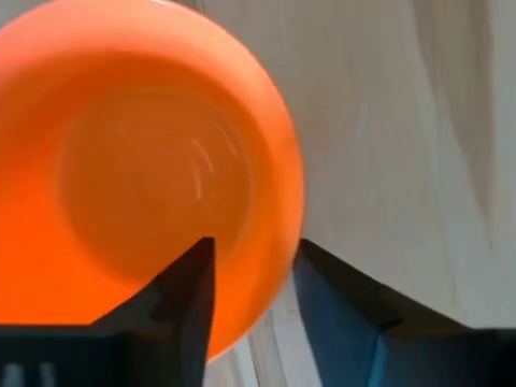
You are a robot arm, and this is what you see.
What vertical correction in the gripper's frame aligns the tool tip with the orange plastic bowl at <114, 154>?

2.2 cm up

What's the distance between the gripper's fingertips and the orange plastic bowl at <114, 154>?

7.8 cm

